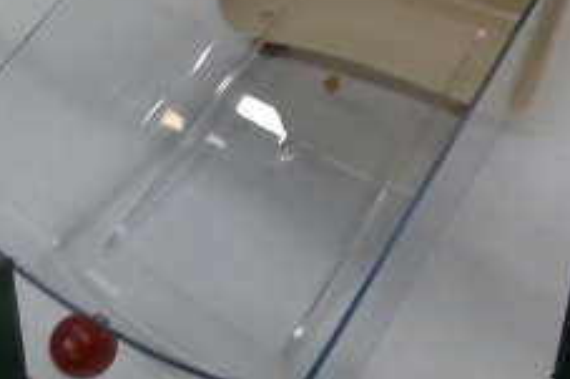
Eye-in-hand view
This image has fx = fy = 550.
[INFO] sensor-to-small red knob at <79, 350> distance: 14.0 centimetres
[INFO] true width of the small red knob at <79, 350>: 1.7 centimetres
